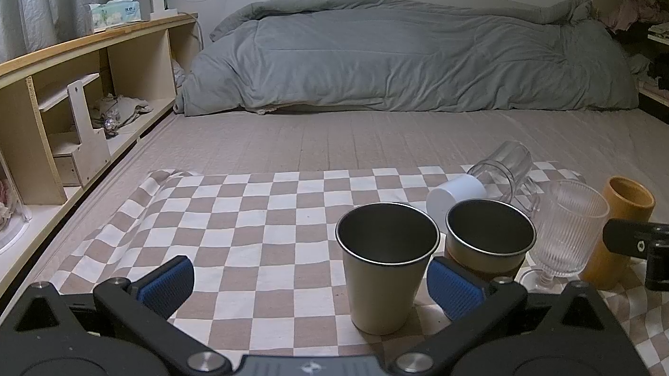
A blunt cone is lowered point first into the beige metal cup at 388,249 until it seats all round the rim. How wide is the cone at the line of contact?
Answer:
3.0 in
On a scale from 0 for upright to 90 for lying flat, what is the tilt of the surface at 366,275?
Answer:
9°
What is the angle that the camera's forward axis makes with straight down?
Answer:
59°
